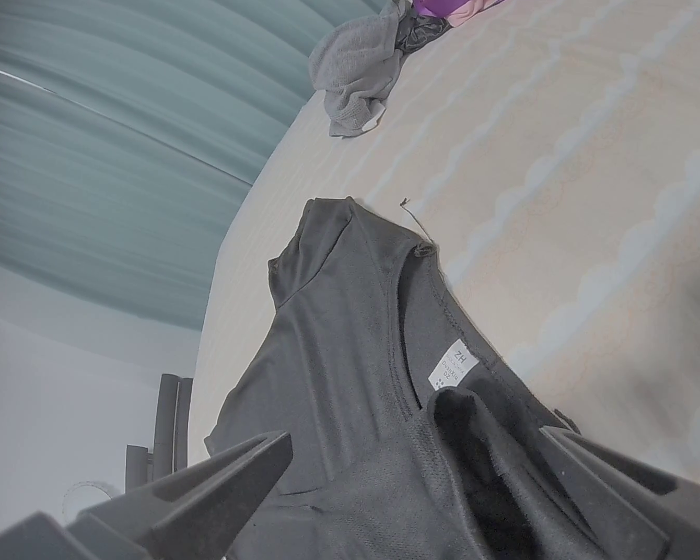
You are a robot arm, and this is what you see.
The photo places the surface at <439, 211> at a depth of 0.200 meters.
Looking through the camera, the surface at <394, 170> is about 0.274 meters away.
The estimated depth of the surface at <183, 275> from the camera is 2.110 meters.
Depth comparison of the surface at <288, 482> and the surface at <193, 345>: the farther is the surface at <193, 345>.
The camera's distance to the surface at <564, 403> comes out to 0.089 meters.
